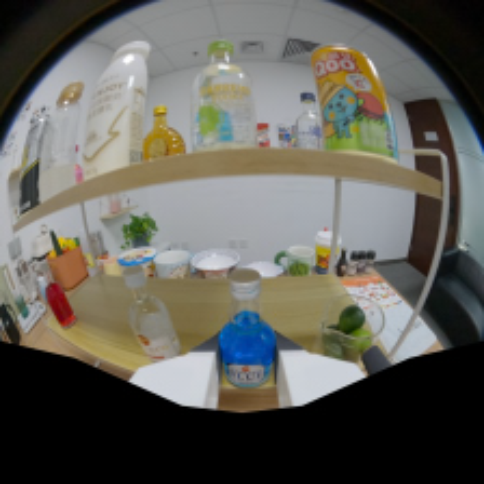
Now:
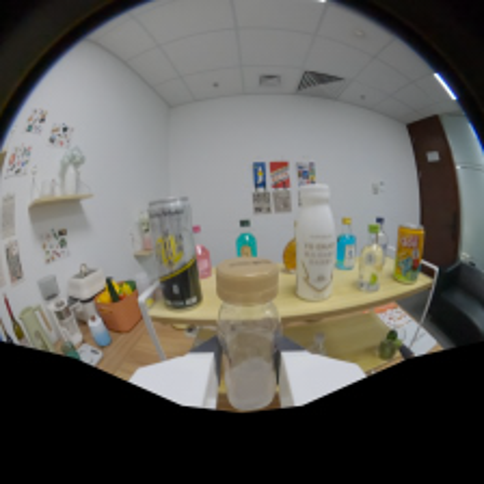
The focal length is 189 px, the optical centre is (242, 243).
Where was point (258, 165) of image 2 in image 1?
hidden
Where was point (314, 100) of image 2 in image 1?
[300, 67]
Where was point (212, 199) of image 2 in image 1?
hidden
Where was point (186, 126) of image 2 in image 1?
[165, 93]
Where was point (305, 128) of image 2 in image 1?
[289, 92]
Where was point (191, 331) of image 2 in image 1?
hidden
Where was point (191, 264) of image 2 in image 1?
[32, 167]
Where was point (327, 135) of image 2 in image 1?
hidden
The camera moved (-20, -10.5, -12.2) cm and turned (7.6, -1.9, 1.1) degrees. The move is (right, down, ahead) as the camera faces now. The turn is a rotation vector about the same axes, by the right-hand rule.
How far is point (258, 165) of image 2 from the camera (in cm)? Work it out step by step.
Same point in image 1: hidden, so can't triangulate
Estimated depth ~ 192.3 cm
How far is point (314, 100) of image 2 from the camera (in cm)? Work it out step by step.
Same point in image 1: (300, 67)
Lens distortion: too large to triangulate
Estimated depth ~ 170.5 cm
